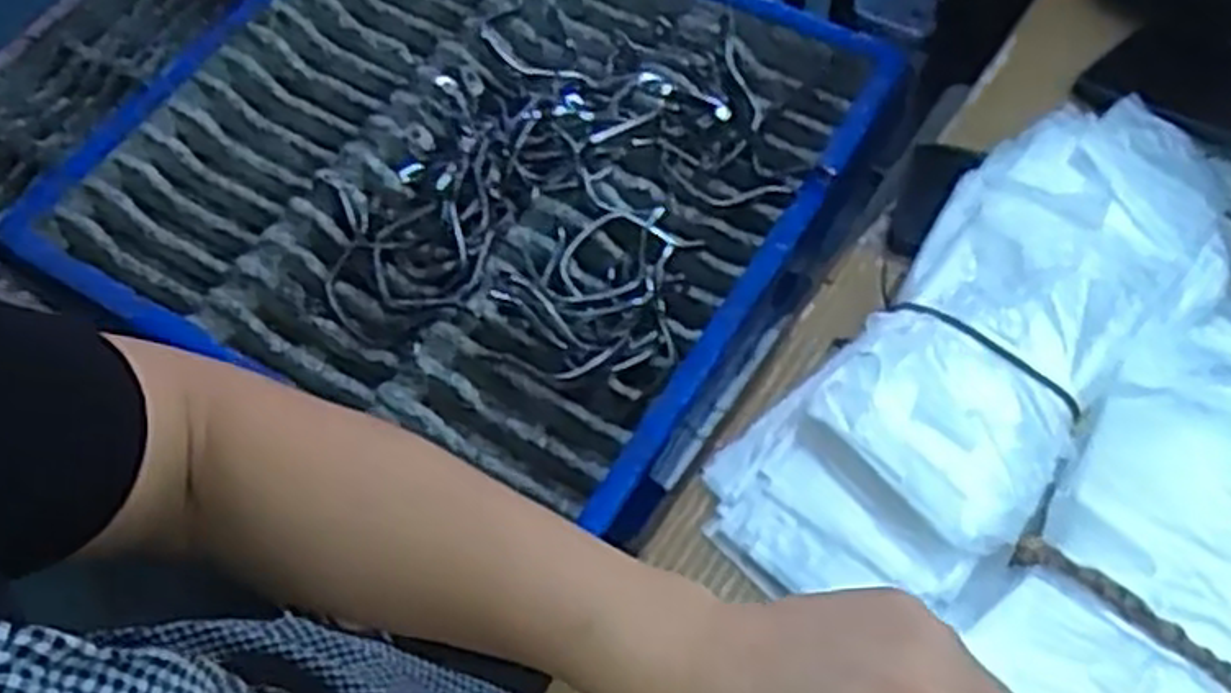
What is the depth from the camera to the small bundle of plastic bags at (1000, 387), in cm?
53.6
